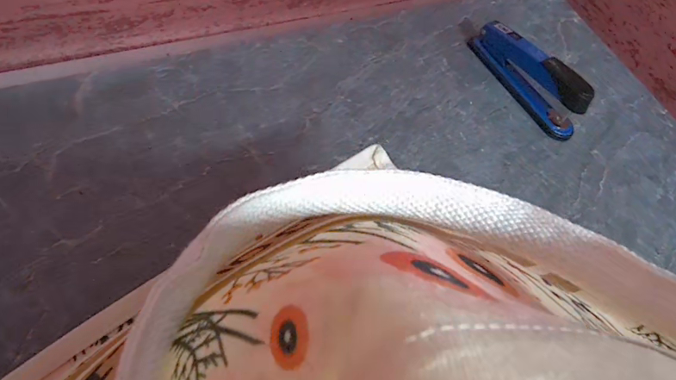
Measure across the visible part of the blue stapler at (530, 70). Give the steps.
Real size ≈ 13.5 cm
Opposite edges: (485, 25), (571, 111)
Apparent size = √((571 − 485)² + (111 − 25)²) = 122 px
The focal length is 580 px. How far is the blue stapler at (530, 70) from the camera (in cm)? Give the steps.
Distance = focal length × real size ÷ apparent size = 580 × 13.5 ÷ 122 = 64.2 cm
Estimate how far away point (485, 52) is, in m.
0.697
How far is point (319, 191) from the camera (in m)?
0.186
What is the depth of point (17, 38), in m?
0.492
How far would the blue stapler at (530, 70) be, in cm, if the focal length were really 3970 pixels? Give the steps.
Distance = focal length × real size ÷ apparent size = 3970 × 13.5 ÷ 122 = 439.3 cm
